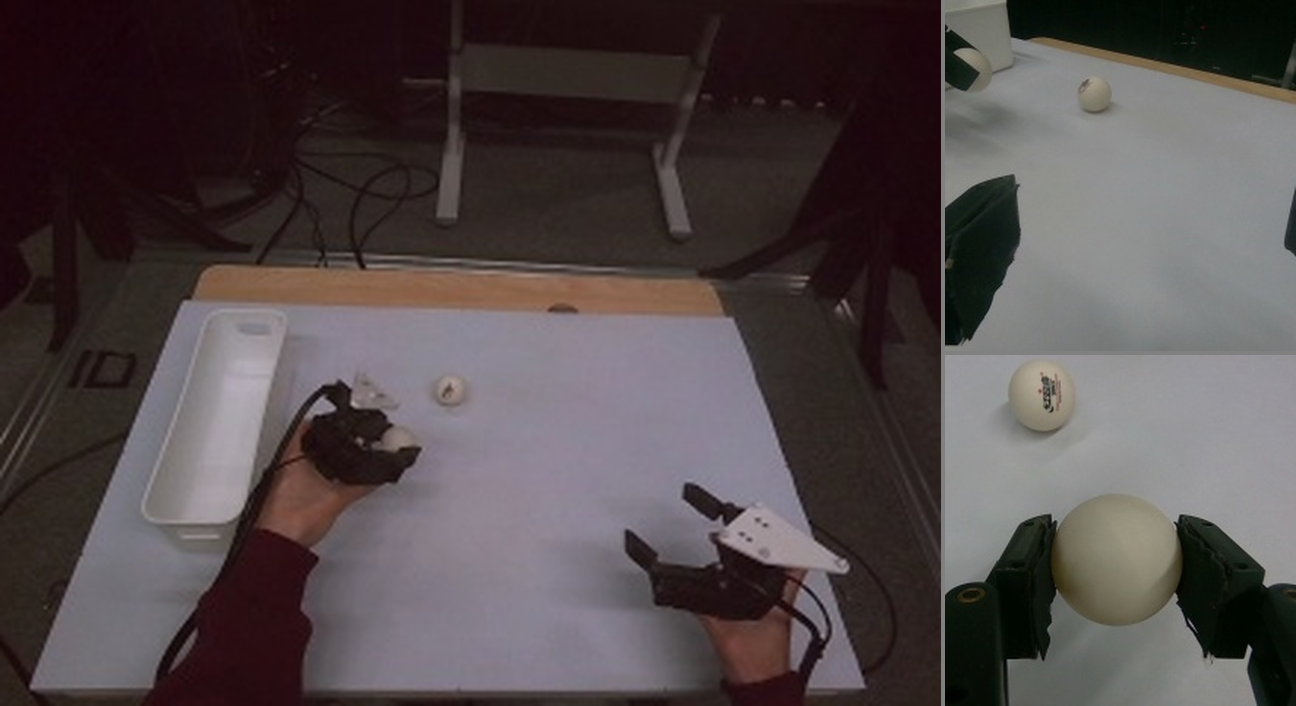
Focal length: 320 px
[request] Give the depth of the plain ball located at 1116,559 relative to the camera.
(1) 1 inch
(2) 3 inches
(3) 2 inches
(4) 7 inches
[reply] (2)
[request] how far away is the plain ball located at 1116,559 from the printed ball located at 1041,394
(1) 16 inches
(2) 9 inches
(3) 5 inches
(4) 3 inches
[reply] (3)
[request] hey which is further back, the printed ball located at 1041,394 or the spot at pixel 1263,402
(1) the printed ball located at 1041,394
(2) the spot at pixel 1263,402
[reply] (2)
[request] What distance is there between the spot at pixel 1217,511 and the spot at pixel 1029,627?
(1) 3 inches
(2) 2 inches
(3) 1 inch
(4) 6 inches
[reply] (4)
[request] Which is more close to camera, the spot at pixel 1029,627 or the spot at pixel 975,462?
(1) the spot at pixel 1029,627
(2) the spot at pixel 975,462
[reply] (1)
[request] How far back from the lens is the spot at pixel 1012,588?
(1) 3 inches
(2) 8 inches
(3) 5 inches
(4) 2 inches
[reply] (1)
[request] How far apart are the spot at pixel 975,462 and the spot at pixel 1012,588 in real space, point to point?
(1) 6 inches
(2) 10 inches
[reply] (1)
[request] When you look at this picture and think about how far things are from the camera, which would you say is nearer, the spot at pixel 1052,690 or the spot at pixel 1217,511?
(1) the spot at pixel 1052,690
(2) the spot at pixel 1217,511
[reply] (1)
